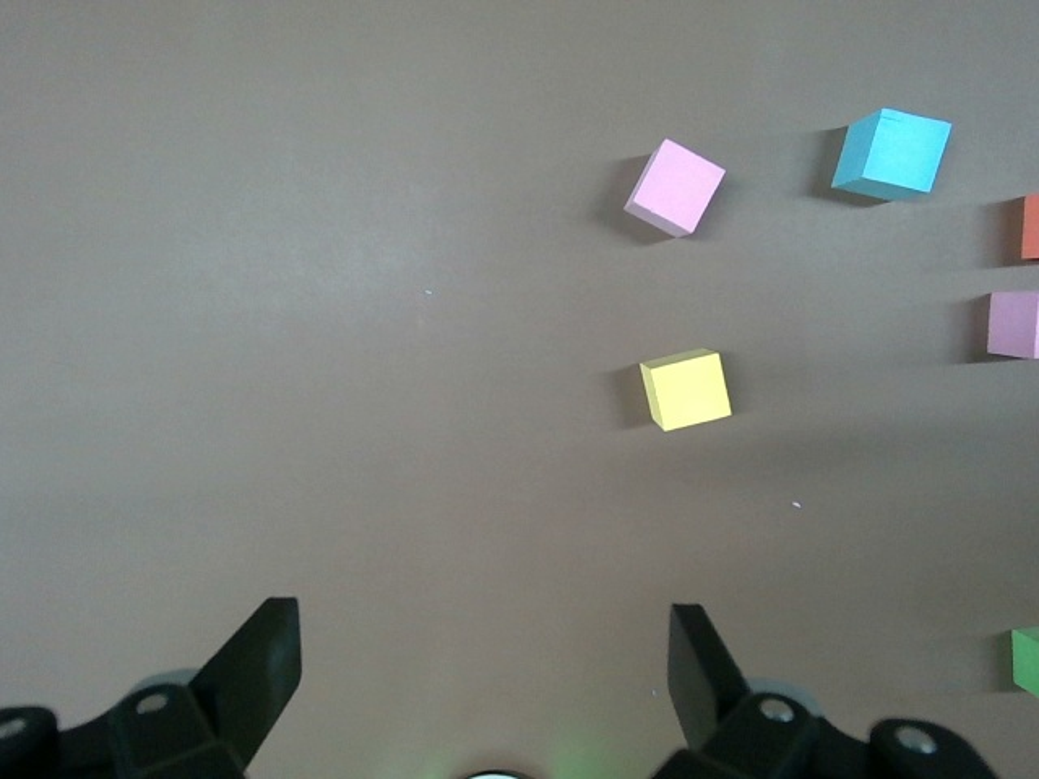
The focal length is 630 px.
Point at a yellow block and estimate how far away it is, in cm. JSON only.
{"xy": [685, 391], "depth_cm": 57.7}
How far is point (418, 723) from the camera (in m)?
0.707
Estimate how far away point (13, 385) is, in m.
0.661
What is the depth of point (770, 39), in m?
0.584
